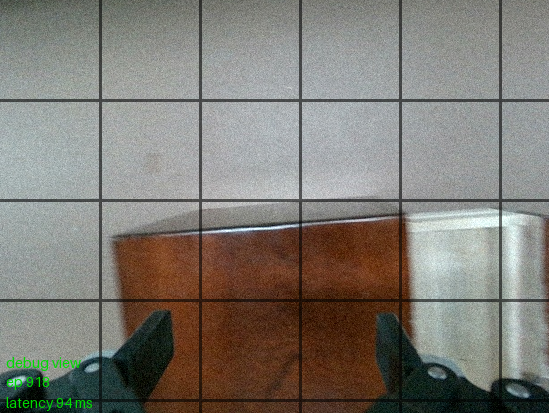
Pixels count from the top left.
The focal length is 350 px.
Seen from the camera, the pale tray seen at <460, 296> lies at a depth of 37 centimetres.
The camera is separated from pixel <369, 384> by 29 centimetres.
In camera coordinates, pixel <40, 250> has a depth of 56 centimetres.
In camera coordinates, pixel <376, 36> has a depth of 46 centimetres.
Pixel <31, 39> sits 53 centimetres from the camera.
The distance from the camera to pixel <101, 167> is 53 centimetres.
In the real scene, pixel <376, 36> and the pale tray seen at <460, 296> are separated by 34 centimetres, point to point.
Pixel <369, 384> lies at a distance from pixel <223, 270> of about 16 centimetres.
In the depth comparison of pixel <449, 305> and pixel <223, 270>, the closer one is pixel <223, 270>.
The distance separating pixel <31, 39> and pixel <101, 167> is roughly 22 centimetres.
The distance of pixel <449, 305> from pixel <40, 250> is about 60 centimetres.
